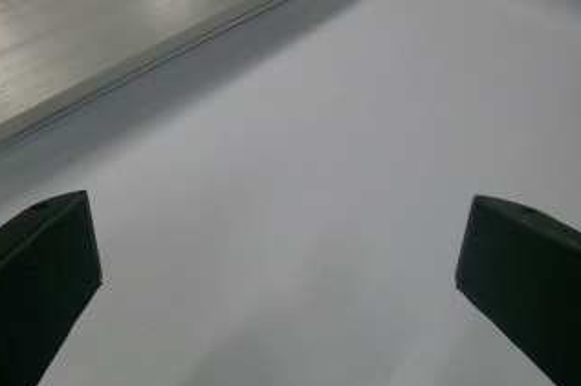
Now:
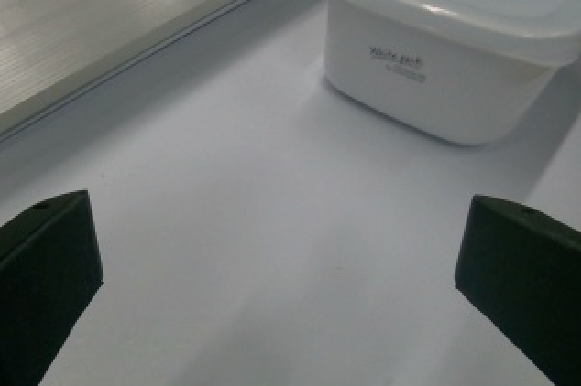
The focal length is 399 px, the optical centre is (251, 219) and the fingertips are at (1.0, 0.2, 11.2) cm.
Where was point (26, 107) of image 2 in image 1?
[49, 105]
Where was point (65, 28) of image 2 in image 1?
[86, 33]
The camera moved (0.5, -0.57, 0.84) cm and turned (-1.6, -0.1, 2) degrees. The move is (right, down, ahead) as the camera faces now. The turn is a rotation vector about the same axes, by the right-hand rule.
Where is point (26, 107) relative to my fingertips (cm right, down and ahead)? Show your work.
In image 1: (49, 105)
Lens distortion: small
Without the rotation = (49, 105) rotated by (1.6, 0.1, -2) degrees = (44, 100)
Disparity in x = 44 − 26 = 18 px
Pixels from centre = 44 − 251 = -207 px
Depth = (focal length × move right − pixels from centre × move ahead) ÷ disparity = (399 × 0.5 − (-207) × 0.84) ÷ 18 = (199.5 − (-173.88)) ÷ 18 = 373.38 ÷ 18 = 20.7 cm
Right of the camera = (x − centre x) × depth ÷ focal length = (26 − 251) × 20.7 ÷ 399 = -11.7 cm
Down from the camera = (y − centre y) × depth ÷ focal length = (107 − 219) × 20.7 ÷ 399 = -5.8 cm
Offset = (right, down, depth) − fingertips = (-11.7, -5.8, 20.7) − (1.0, 0.2, 11.2) = (-12.7, -6.0, 9.5) cm
Between the fingers? no
